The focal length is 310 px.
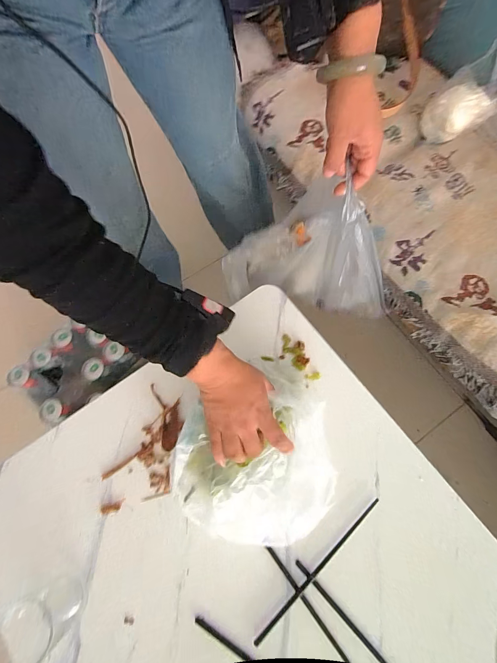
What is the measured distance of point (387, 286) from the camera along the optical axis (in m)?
0.644

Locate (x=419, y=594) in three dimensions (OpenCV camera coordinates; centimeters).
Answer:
(23.1, 35.6, 41.5)

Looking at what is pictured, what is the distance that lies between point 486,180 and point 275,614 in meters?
0.873

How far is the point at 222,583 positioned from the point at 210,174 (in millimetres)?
668

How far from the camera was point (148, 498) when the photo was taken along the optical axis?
0.446 meters

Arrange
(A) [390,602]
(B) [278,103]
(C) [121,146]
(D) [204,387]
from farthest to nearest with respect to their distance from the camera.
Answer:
(B) [278,103] > (C) [121,146] > (A) [390,602] > (D) [204,387]

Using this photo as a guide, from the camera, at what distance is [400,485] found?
0.448m

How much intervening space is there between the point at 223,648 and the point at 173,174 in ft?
3.994

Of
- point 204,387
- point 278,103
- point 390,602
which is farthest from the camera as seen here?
point 278,103

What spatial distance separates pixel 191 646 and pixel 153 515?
0.159 meters

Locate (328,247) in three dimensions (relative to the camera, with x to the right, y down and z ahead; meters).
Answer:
(0.129, -0.134, 0.492)

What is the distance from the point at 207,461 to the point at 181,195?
3.321ft

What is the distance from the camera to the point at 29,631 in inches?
15.52

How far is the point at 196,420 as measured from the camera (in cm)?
39.5

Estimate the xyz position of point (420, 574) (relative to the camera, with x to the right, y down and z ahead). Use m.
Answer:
(0.236, 0.333, 0.421)

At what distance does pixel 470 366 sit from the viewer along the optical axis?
1.862 ft

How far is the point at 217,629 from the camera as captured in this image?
396mm

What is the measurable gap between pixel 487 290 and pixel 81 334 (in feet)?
2.965

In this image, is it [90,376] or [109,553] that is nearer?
[109,553]

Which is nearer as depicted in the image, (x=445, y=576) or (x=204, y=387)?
(x=204, y=387)

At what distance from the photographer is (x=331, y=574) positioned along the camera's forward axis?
416 mm

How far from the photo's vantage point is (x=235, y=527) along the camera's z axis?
399 millimetres
